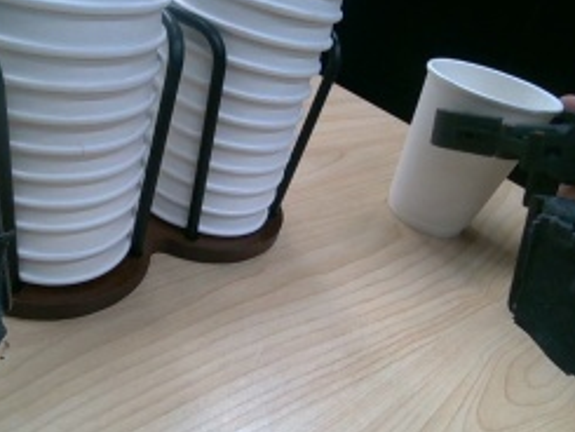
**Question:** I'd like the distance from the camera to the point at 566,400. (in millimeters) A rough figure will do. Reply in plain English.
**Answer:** It's roughly 289 mm from the lens.

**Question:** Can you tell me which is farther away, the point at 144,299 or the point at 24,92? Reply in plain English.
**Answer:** The point at 144,299 is the farther one.

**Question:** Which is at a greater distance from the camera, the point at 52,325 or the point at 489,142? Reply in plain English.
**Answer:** The farther one is the point at 489,142.

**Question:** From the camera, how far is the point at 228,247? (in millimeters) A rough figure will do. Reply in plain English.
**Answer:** Around 291 mm.

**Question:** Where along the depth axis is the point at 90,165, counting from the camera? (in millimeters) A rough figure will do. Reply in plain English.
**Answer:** Looks like 197 mm.

